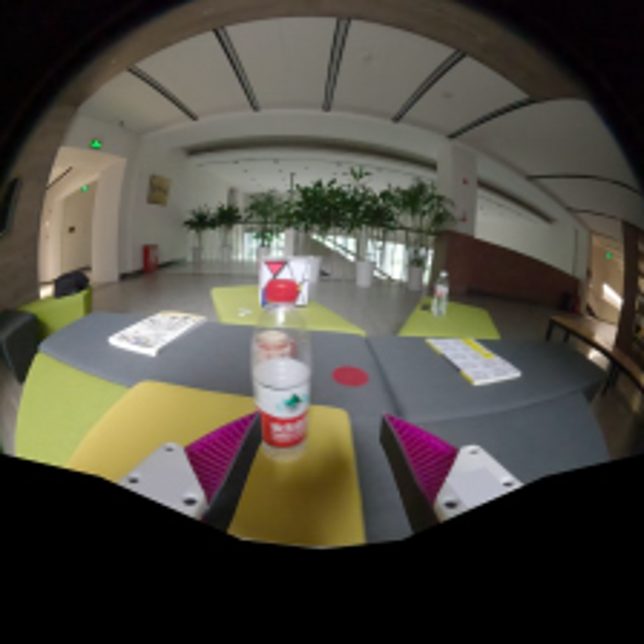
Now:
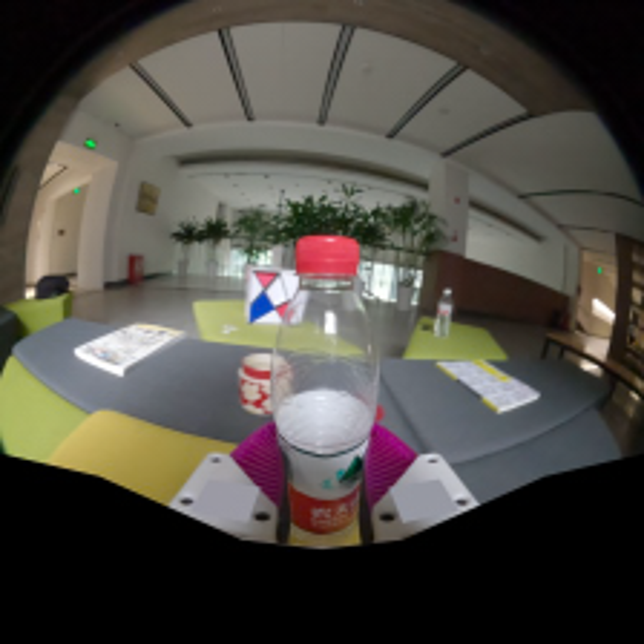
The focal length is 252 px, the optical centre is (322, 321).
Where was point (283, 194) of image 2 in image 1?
[293, 177]
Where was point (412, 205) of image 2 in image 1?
[420, 187]
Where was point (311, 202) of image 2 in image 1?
[321, 186]
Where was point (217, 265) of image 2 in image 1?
[231, 250]
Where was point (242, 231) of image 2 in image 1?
[254, 216]
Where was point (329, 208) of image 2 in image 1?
[338, 191]
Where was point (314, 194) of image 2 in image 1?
[323, 178]
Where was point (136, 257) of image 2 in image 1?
[150, 247]
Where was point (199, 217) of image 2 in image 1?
[211, 203]
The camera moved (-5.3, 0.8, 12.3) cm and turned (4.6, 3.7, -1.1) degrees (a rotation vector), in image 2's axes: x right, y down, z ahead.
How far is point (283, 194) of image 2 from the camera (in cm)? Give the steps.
Same point in image 1: (293, 177)
Lens distortion: too large to triangulate
Depth ≈ 695.2 cm
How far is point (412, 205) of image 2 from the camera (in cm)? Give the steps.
Same point in image 1: (420, 187)
Lens distortion: too large to triangulate
Depth ≈ 366.2 cm
